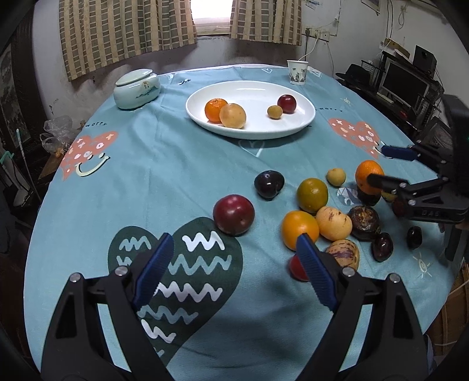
The lidded ceramic jar vs the large red plum: smaller in real life is the large red plum.
To be in the horizontal centre of the wrist-camera image, the lidded ceramic jar would need to be nudged to the right.
Since the paper cup won't move, the lidded ceramic jar must go to the right in the image to meet it.
the lidded ceramic jar is the destination; in depth from the camera, the large red plum goes farther
Seen from the camera, the offset of the white plate at <252, 97> from the lidded ceramic jar at <136, 89> is 11.1 inches to the right, 1.1 inches down and 1.6 inches forward.
Left/right direction to push the lidded ceramic jar to the large red plum: right.
toward the large red plum, the camera-relative depth direction for the paper cup: closer
The paper cup is the target; the vertical direction the large red plum needs to travel in the image is up.
